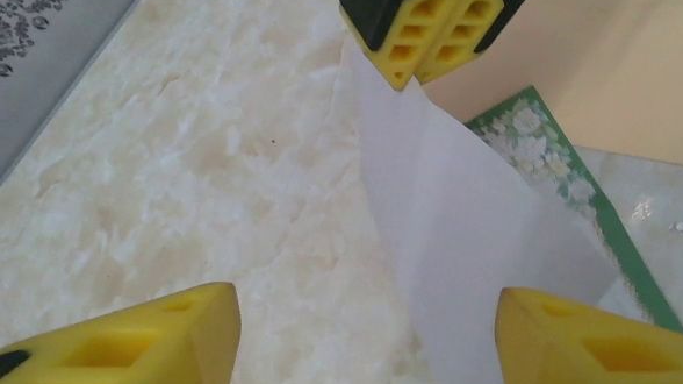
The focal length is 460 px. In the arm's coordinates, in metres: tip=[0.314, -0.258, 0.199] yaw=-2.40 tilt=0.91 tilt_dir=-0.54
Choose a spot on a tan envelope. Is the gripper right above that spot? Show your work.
Tan envelope: at (625, 37)
Going straight down, the gripper lands at: (484, 327)
Gap right in the picture: about 0.102 m
Gap up in the picture: about 0.163 m
Picture right, in the arm's axes = (cos(yaw), sin(yaw)) = (cos(-2.40), sin(-2.40)) = (-0.737, -0.675)
Picture up, in the arm's axes = (-sin(yaw), cos(yaw)) = (0.675, -0.737)
Move = gap right * picture right + gap up * picture up = 0.102 * (-0.737, -0.675) + 0.163 * (0.675, -0.737) = (0.035, -0.189) m
Goal = tip + move = (0.314, -0.258) + (0.035, -0.189) = (0.349, -0.447) m
Distance to move = sqrt(0.035^2 + (-0.189)^2) = 0.192 m
Lined up (within 0.02 m)? 0.192 >= 0.02, so no
